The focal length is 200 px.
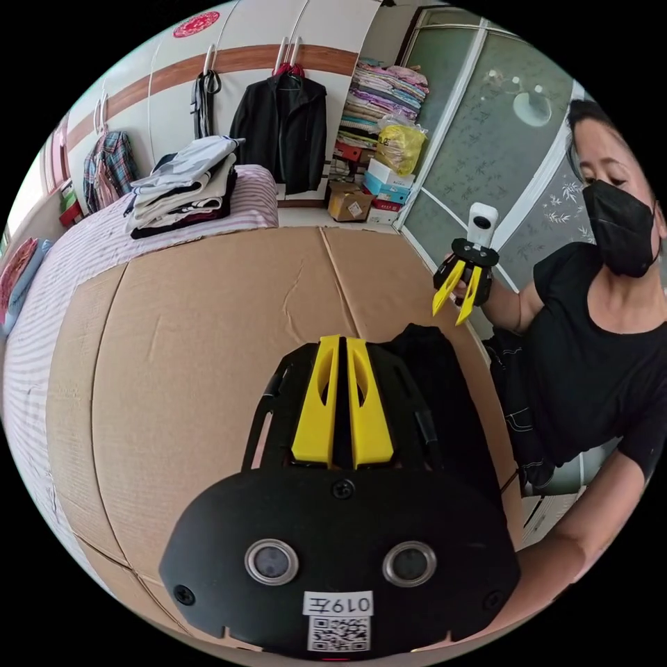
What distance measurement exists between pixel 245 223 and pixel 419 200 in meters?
1.881

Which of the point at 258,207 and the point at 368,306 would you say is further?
the point at 258,207

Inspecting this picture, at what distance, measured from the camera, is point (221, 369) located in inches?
10.54

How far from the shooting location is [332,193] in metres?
1.595

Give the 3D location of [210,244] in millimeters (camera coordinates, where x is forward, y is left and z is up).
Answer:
(386, 307, 226)

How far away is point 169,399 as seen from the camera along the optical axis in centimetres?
22.7

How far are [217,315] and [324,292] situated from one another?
0.202 metres

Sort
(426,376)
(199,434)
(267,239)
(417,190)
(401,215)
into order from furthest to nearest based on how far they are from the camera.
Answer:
(401,215), (417,190), (267,239), (426,376), (199,434)

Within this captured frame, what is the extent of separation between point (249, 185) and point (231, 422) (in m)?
0.843

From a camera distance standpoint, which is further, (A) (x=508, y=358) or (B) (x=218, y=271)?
(A) (x=508, y=358)

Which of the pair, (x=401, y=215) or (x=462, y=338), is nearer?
(x=462, y=338)

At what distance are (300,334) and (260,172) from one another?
0.959 metres

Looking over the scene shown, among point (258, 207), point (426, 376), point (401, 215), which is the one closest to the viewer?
point (426, 376)

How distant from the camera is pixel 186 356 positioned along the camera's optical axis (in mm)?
264

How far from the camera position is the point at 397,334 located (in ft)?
1.166

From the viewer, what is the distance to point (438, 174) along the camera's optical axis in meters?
1.250

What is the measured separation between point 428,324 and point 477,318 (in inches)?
52.92

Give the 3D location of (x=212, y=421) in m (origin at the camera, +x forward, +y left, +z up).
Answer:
(0.230, 0.175, -0.119)

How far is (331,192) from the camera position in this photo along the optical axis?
5.226 ft

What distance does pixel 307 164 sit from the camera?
1213 mm

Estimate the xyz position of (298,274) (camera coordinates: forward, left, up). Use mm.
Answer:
(380, 77, 128)

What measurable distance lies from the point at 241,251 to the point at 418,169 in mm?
1984

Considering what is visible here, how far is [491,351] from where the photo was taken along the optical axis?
466 millimetres
